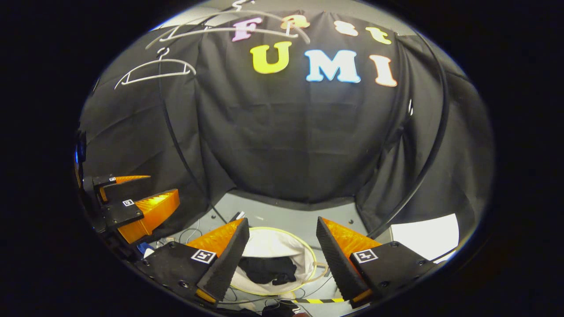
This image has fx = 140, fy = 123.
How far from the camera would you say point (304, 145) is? 88.1 cm
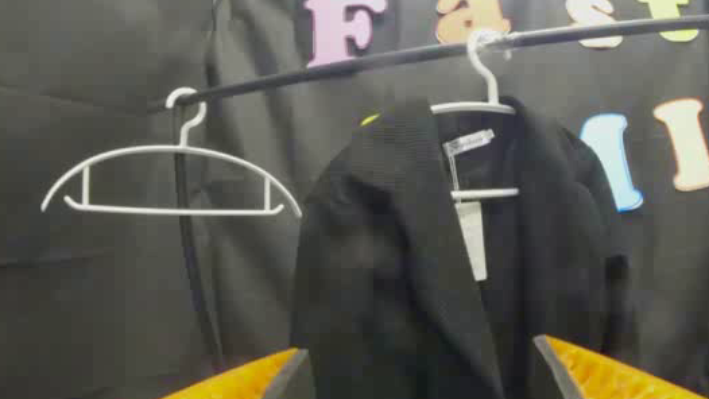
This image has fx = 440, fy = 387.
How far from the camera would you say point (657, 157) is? 95.9 cm
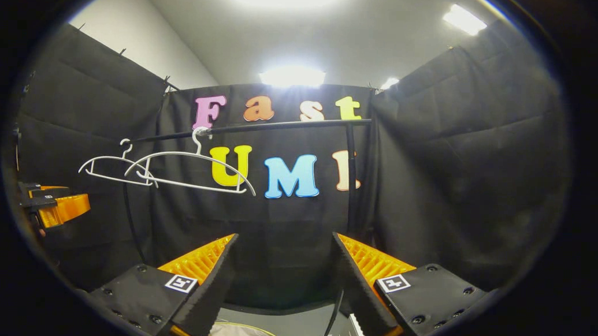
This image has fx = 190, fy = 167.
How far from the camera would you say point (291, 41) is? 206.3 cm
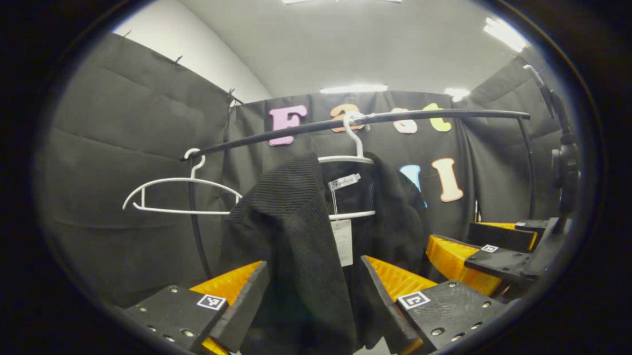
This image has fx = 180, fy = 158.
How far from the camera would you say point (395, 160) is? 101.5 cm
